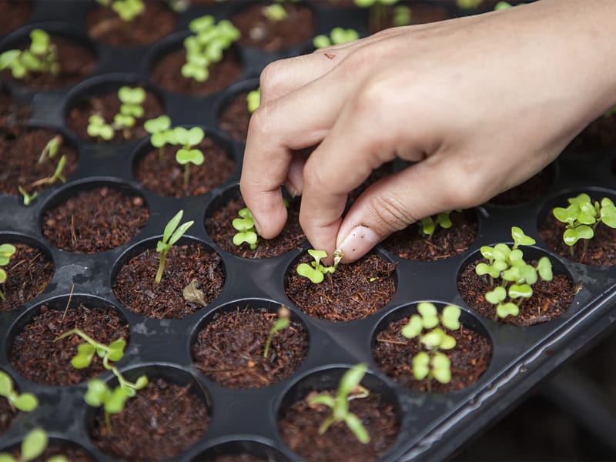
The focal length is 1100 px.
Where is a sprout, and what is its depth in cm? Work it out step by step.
Location: (343, 403)
Opposite edges: (343, 421), (351, 367)
Size in the image = √((351 - 343)² + (421 - 367)²) = 55 px
Real size ≈ 1.7 cm
Distance from the camera = focal length × real size / size in the image = 1100 × 1.7 / 55 = 34.0 cm
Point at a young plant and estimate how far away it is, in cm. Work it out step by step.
Location: (511, 274)
Opposite edges: (503, 317), (520, 229)
Size in the image = √((520 - 503)² + (317 - 229)²) = 90 px
Real size ≈ 3.1 cm
Distance from the camera = focal length × real size / size in the image = 1100 × 3.1 / 90 = 37.9 cm
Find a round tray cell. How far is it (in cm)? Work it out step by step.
Location: (60, 353)
Opposite edges: (11, 362), (120, 313)
Size in the image = √((120 - 11)² + (362 - 313)²) = 120 px
Real size ≈ 4.2 cm
Distance from the camera = focal length × real size / size in the image = 1100 × 4.2 / 120 = 38.5 cm
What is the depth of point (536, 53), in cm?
35.7
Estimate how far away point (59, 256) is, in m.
0.406
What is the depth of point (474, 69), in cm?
35.1
